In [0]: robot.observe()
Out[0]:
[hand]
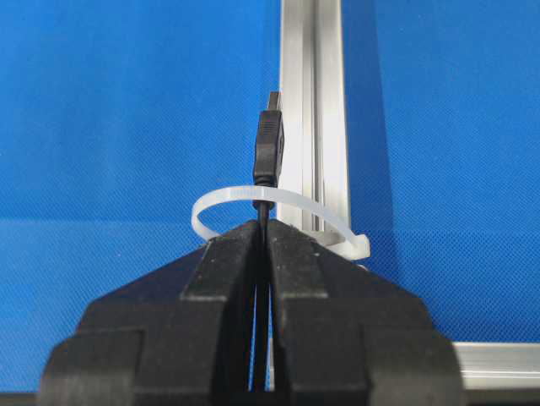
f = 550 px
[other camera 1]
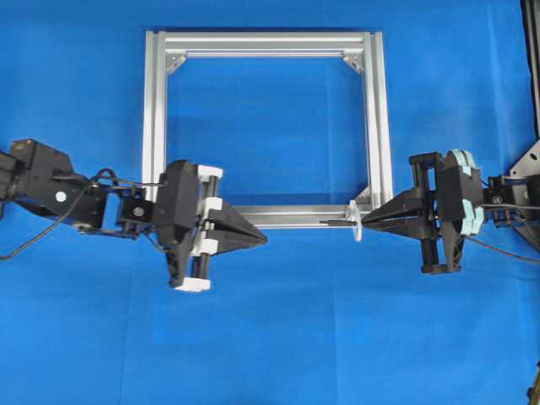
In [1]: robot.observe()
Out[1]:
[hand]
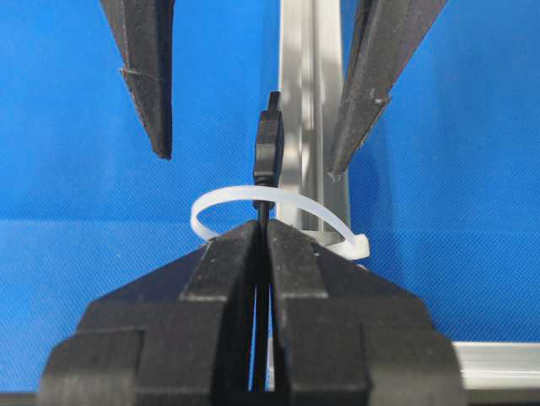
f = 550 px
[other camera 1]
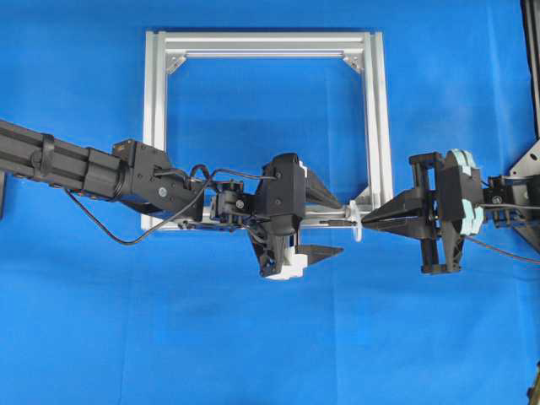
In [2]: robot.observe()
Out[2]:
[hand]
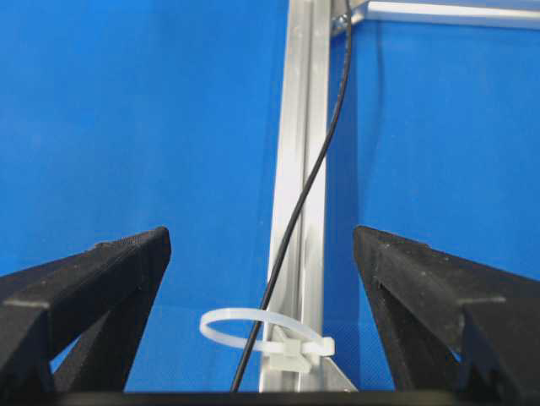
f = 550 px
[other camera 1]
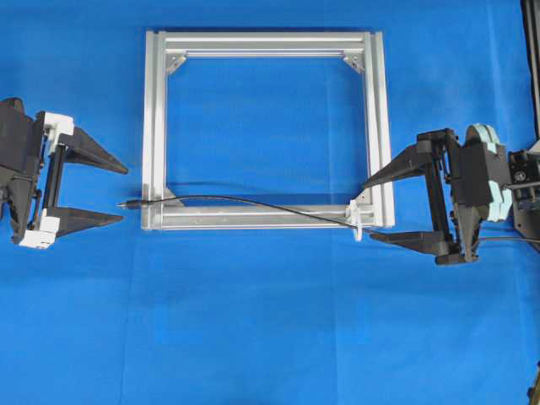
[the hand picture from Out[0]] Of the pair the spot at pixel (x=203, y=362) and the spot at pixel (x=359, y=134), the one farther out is the spot at pixel (x=359, y=134).
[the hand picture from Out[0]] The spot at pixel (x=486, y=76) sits 281 mm from the camera.
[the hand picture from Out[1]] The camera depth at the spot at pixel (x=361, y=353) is 72 mm.
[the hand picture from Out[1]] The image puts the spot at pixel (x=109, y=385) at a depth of 66 mm.
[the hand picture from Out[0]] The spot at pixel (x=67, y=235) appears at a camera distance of 243 mm.
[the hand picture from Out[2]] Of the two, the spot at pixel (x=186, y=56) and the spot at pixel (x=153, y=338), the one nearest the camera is the spot at pixel (x=153, y=338).
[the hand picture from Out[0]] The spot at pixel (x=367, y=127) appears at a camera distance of 267 mm.
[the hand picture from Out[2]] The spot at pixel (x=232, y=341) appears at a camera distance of 252 mm.
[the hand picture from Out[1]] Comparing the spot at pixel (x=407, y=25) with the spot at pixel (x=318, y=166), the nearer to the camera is the spot at pixel (x=407, y=25).
